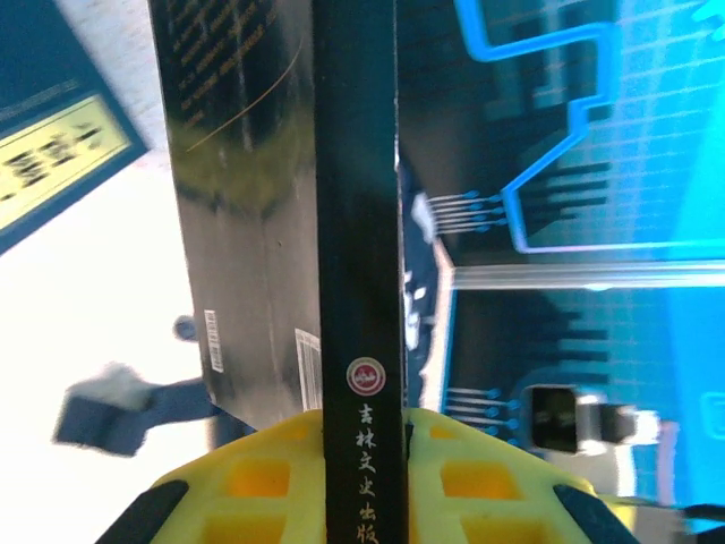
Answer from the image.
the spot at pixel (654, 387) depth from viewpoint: 0.78m.
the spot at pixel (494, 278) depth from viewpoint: 0.97m.
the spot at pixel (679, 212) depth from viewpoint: 0.70m.
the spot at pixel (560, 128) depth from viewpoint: 0.60m.
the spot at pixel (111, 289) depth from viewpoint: 0.25m.
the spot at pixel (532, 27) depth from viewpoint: 0.48m.
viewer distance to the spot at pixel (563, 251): 0.86m.
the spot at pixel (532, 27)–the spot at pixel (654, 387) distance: 0.65m.
